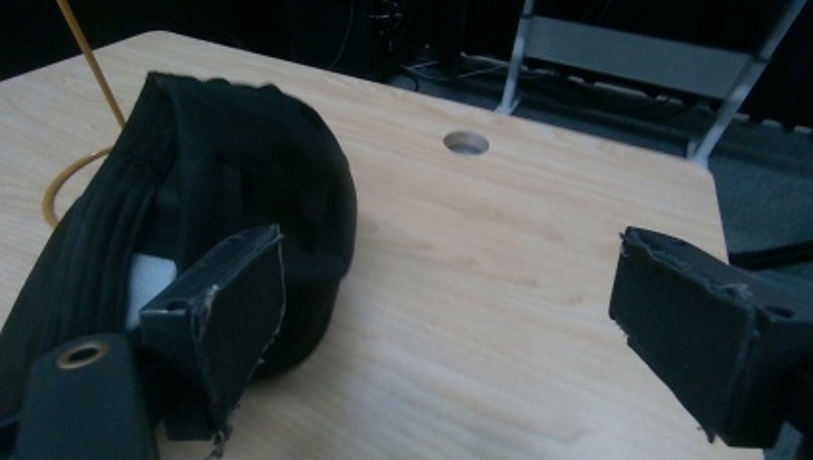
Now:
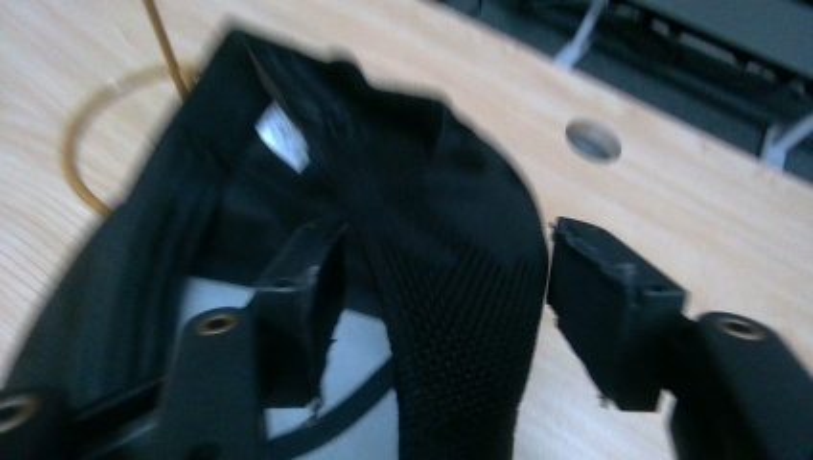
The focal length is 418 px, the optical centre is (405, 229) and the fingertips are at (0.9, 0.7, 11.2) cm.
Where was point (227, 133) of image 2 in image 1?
[157, 150]
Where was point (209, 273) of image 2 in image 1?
[151, 250]
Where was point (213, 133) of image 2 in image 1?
[147, 151]
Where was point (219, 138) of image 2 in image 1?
[151, 155]
